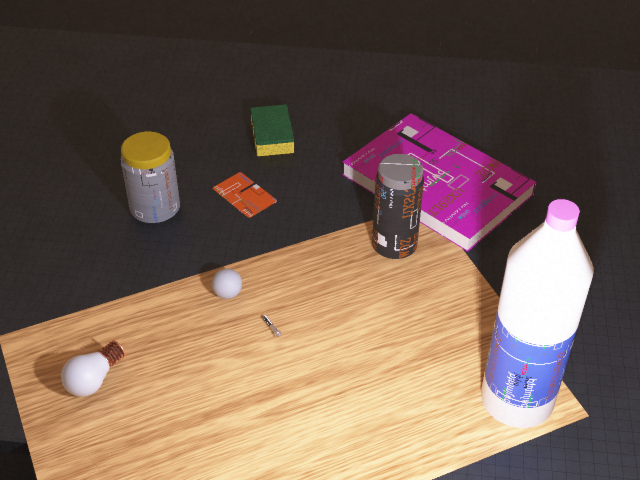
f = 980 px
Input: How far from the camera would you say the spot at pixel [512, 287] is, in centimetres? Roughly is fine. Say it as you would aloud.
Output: one hundred one centimetres
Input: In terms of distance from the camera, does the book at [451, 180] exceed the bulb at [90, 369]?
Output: yep
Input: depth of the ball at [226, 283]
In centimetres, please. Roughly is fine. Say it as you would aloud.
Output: one hundred twenty-six centimetres
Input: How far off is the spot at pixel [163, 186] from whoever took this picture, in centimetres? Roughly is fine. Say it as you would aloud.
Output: one hundred thirty-five centimetres
